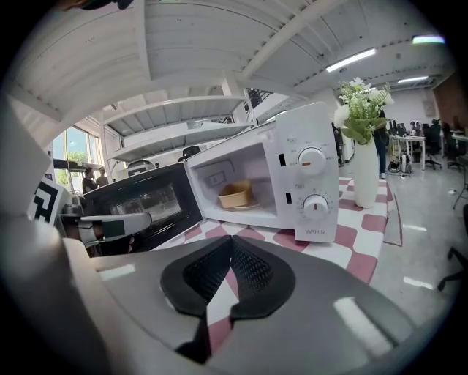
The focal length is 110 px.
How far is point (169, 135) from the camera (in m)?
1.059
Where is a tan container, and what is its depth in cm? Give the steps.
Pixel: (236, 194)
Edges: (219, 197), (250, 192)
Size in pixels = sqrt((250 - 219)^2 + (197 - 192)^2) = 31 px
Physical size: about 10.2 cm
Distance = focal length * physical size / size in pixels = 110 * 10.2 / 31 = 36.2 cm
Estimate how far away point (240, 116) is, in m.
1.842
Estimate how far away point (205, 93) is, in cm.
303.3
